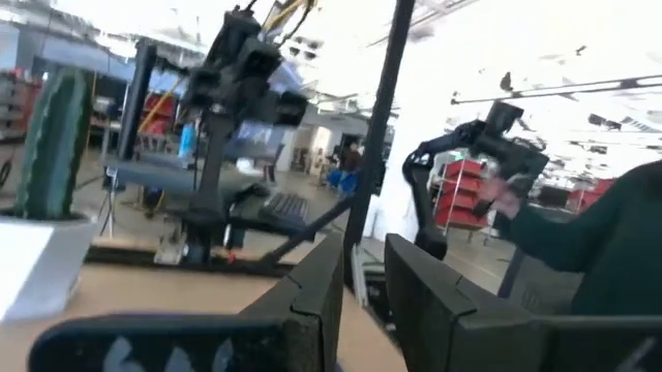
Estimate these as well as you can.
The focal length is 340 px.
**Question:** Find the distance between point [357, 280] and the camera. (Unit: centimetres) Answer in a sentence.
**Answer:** Seen from the camera, point [357, 280] lies at a depth of 79.9 centimetres.

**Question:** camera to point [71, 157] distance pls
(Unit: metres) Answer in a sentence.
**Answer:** The z-distance from the camera to point [71, 157] is 0.485 metres.

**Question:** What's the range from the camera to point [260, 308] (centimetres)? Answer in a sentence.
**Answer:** Looking through the camera, point [260, 308] is about 6.2 centimetres away.

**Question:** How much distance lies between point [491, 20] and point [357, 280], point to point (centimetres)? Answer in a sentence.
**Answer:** In the real scene, point [491, 20] and point [357, 280] are separated by 381.1 centimetres, point to point.

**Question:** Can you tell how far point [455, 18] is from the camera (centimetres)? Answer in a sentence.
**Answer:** Seen from the camera, point [455, 18] lies at a depth of 364.7 centimetres.

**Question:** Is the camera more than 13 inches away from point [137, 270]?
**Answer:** Yes.

